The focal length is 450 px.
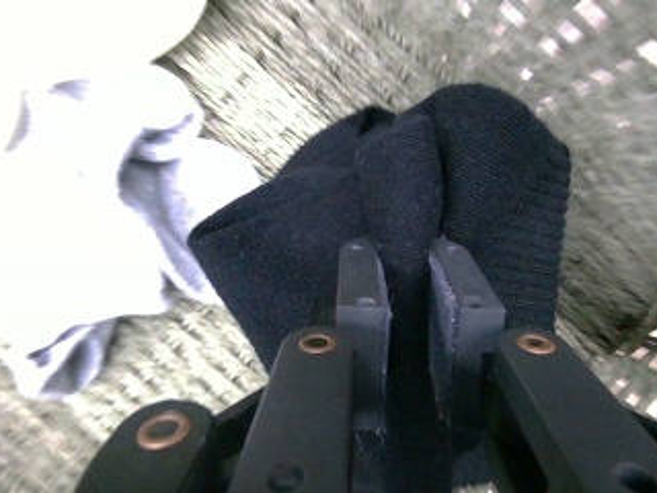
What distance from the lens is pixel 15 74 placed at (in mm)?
168

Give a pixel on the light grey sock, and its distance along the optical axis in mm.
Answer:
[120,194], 142 mm

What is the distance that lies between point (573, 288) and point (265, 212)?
132 millimetres

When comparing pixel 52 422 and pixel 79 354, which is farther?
pixel 52 422

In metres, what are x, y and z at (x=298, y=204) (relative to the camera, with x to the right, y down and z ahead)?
(-0.007, -0.011, 0.116)

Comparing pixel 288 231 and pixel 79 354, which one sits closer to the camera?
pixel 288 231

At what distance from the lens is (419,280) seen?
9.9 cm

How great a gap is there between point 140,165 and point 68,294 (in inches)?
2.12

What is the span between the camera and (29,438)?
0.656 feet

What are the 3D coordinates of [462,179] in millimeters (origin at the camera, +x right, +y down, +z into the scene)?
(33, -16, 108)

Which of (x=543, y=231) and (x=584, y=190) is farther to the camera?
(x=584, y=190)

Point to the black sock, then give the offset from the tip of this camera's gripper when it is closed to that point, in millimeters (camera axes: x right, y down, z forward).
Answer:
(460, 175), offset (16, -26, -3)

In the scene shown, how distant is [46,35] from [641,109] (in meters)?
0.20

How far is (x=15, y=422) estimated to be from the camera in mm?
200

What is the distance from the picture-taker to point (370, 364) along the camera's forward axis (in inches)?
3.08

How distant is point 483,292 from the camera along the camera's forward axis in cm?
8.0

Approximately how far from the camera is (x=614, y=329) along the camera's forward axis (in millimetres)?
174

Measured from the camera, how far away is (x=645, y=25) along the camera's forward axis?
0.274 ft

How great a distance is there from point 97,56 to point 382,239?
134 millimetres
